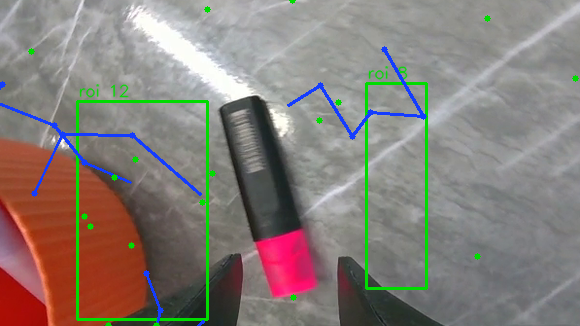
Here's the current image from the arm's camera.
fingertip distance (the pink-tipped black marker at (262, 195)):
2.3 inches.
